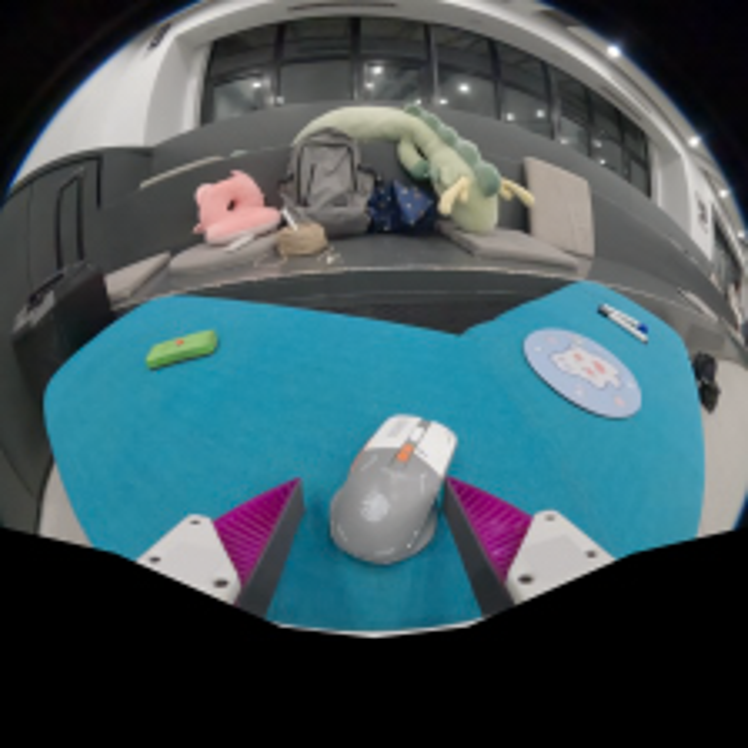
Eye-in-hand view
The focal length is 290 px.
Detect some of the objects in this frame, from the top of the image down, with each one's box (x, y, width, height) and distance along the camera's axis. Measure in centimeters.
- green dragon plush toy: [294, 104, 240, 130], 78.3 cm
- gray backpack: [280, 127, 94, 110], 84.7 cm
- beige cushion: [524, 157, 70, 100], 105.7 cm
- pink plush pillow: [194, 170, 86, 74], 90.1 cm
- dark blue bag: [367, 180, 70, 54], 94.5 cm
- beige cushion: [437, 220, 141, 50], 84.8 cm
- beige pouch: [277, 224, 50, 33], 75.7 cm
- beige cushion: [170, 234, 107, 43], 72.5 cm
- round blue coaster: [524, 327, 117, 90], 31.6 cm
- green box: [147, 331, 70, 40], 33.3 cm

